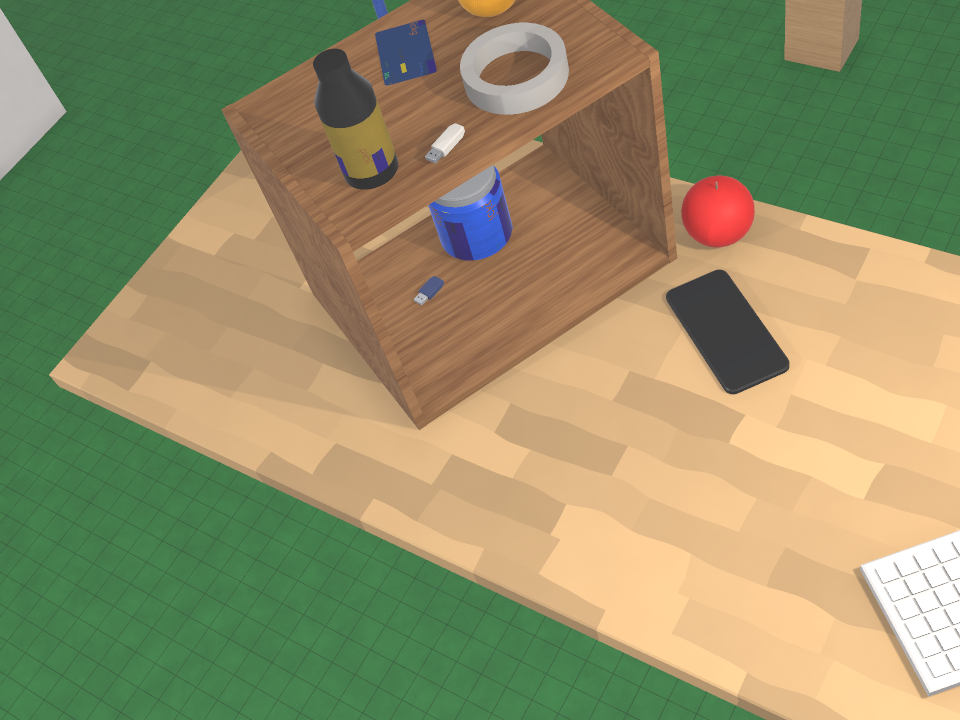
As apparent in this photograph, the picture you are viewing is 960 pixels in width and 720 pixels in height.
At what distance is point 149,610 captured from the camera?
225.5 centimetres

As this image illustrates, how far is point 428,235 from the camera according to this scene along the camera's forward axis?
1.449 m

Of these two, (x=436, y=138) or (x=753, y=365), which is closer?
(x=436, y=138)

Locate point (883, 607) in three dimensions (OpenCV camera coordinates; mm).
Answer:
(369, 227, 1072)

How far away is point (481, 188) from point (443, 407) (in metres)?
0.252

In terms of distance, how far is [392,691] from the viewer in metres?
2.065

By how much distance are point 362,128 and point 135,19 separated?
263.9 cm

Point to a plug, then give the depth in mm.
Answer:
[445, 142], 1091 mm

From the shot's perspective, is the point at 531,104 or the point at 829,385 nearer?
the point at 531,104

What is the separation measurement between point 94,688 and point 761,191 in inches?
66.82

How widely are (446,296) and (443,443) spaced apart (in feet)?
0.645

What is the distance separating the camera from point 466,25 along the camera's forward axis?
119.9cm

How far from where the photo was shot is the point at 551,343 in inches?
52.43

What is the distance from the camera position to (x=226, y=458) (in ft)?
4.371

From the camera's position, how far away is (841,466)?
117.4 centimetres

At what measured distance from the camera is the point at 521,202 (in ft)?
4.758

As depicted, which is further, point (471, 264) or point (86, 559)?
point (86, 559)

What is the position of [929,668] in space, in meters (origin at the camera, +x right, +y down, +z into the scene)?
(0.395, 0.271, 1.031)
